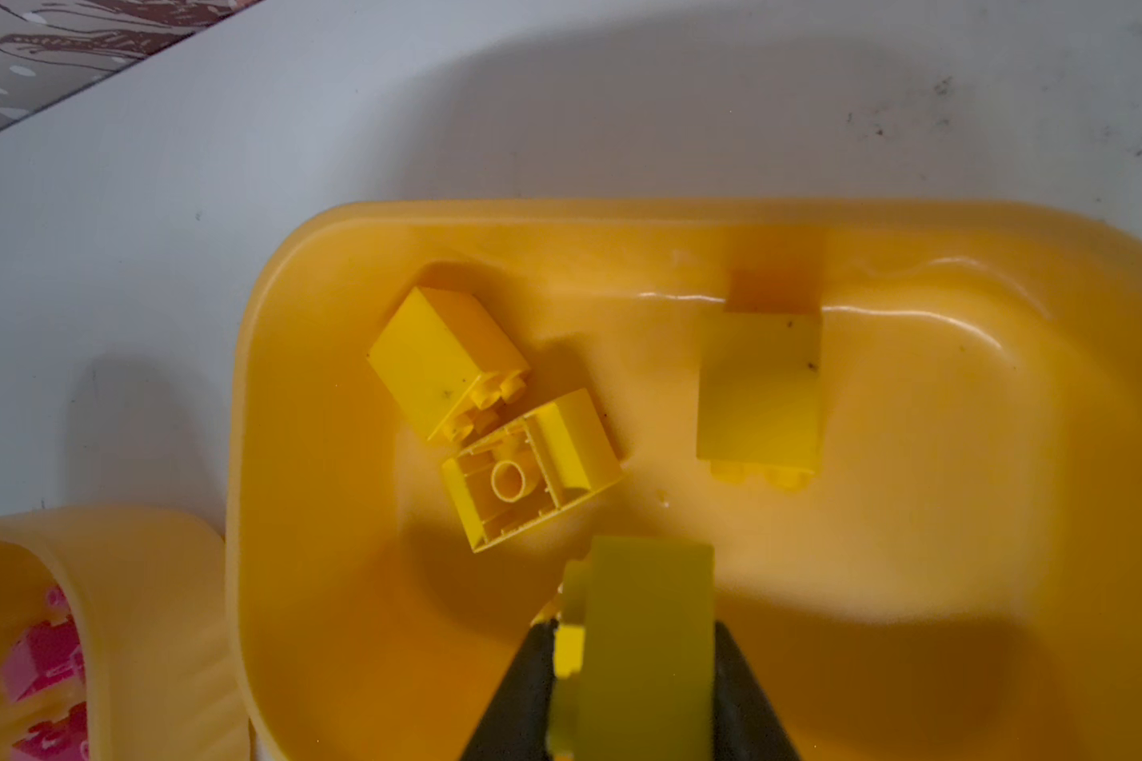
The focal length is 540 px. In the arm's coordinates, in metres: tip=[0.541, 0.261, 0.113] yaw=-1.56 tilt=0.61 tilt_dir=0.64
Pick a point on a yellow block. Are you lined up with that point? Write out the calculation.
Yellow block: pixel (632, 715)
Where the gripper would land if it went straight down: (622, 649)
Gap right in the picture ≈ 0.009 m
Gap up in the picture ≈ 0.002 m
Picture right, in the arm's axes = (cos(yaw), sin(yaw)) = (cos(-1.56), sin(-1.56)) = (0.011, -1.000)
Picture up, in the arm's axes = (-sin(yaw), cos(yaw)) = (1.000, 0.011)
Move = gap right × picture right + gap up × picture up = 0.009 × (0.011, -1.000) + 0.002 × (1.000, 0.011) = (0.002, -0.009) m
Target = tip + move = (0.541, 0.261) + (0.002, -0.009) = (0.543, 0.252) m
Distance to move = √(0.002² + (-0.009)²) = 0.009 m
Lined up (within 0.02 m)? 0.009 < 0.02, so yes
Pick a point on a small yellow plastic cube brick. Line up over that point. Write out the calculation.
Small yellow plastic cube brick: pixel (446, 361)
Where the gripper would land if it went straight down: (622, 649)
Gap right in the picture ≈ -0.085 m
Gap up in the picture ≈ 0.046 m
Picture right, in the arm's axes = (cos(yaw), sin(yaw)) = (cos(-1.56), sin(-1.56)) = (0.011, -1.000)
Picture up, in the arm's axes = (-sin(yaw), cos(yaw)) = (1.000, 0.011)
Move = gap right × picture right + gap up × picture up = -0.085 × (0.011, -1.000) + 0.046 × (1.000, 0.011) = (0.045, 0.086) m
Target = tip + move = (0.541, 0.261) + (0.045, 0.086) = (0.586, 0.347) m
Distance to move = √(0.045² + 0.086²) = 0.097 m
Lined up before the move (within 0.02 m)? 0.097 ≥ 0.02, so no
